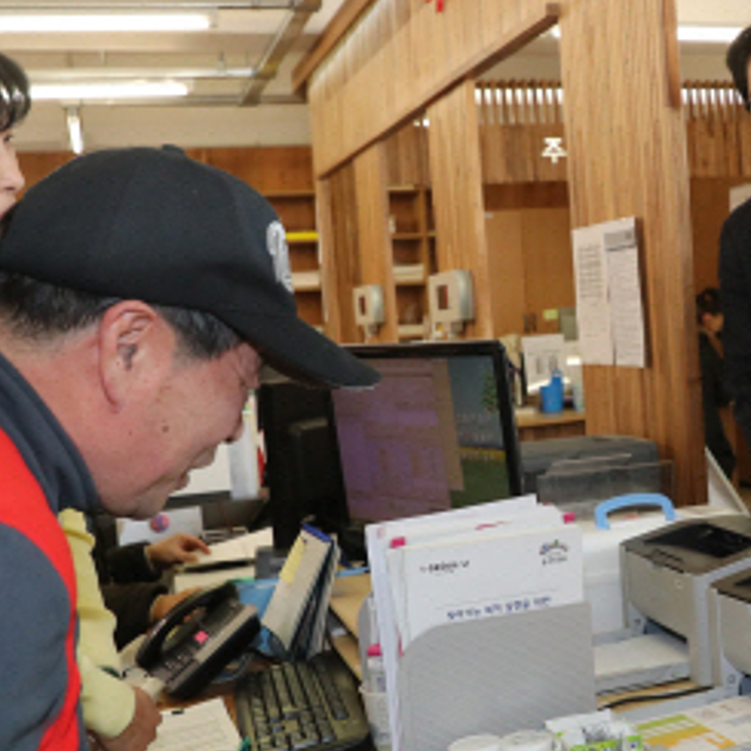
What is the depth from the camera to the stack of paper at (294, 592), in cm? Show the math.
Edges: (310, 525), (287, 660)
Actual size parallel to the image plane ≈ 25.8 cm
Size in pixels = √((310 - 287)² + (660 - 525)²) = 137 px
Focal length ≈ 1110 px
Depth = focal length × actual size / size in pixels = 1110 × 25.8 / 137 = 209.0 cm
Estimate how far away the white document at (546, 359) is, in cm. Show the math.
Edges: (529, 335), (529, 393)
Actual size parallel to the image plane ≈ 34.8 cm
Size in pixels = 393 - 335 = 58 px
Depth = focal length × actual size / size in pixels = 1110 × 34.8 / 58 = 666.0 cm
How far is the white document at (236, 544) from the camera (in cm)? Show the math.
Edges: (198, 560), (272, 538)
Actual size parallel to the image plane ≈ 21.8 cm
Size in pixels = √((272 - 198)² + (560 - 538)²) = 77 px
Depth = focal length × actual size / size in pixels = 1110 × 21.8 / 77 = 314.3 cm
